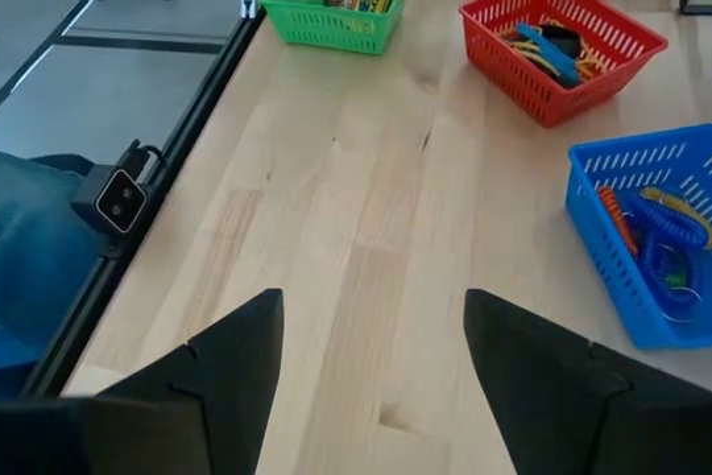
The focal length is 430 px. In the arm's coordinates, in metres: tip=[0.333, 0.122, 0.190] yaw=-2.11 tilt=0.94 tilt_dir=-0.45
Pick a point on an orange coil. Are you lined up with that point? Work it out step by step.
Orange coil: at (607, 193)
Where the gripper would land if it went straight down: (393, 431)
Offset right in the image ~ 0.159 m
Offset up in the image ~ 0.144 m
Image right, in the arm's axes = (cos(yaw), sin(yaw)) = (cos(-2.11), sin(-2.11)) = (-0.513, -0.858)
Image up, in the arm's axes = (-sin(yaw), cos(yaw)) = (0.858, -0.513)
Move = offset right * image right + offset up * image up = 0.159 * (-0.513, -0.858) + 0.144 * (0.858, -0.513) = (0.042, -0.210) m
New position = tip + move = (0.333, 0.122) + (0.042, -0.210) = (0.375, -0.088) m
Distance to move = sqrt(0.042**2 + (-0.210)**2) = 0.214 m
Lined up (within 0.02 m)? 0.214 >= 0.02, so no
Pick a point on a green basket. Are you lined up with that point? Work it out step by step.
Green basket: at (310, 24)
Where the gripper would land if it went straight down: (393, 431)
Offset right in the image ~ -0.066 m
Offset up in the image ~ 0.409 m
Image right, in the arm's axes = (cos(yaw), sin(yaw)) = (cos(-2.11), sin(-2.11)) = (-0.513, -0.858)
Image up, in the arm's axes = (-sin(yaw), cos(yaw)) = (0.858, -0.513)
Move = offset right * image right + offset up * image up = -0.066 * (-0.513, -0.858) + 0.409 * (0.858, -0.513) = (0.385, -0.153) m
New position = tip + move = (0.333, 0.122) + (0.385, -0.153) = (0.718, -0.031) m
Distance to move = sqrt(0.385**2 + (-0.153)**2) = 0.414 m
Lined up (within 0.02 m)? 0.414 >= 0.02, so no
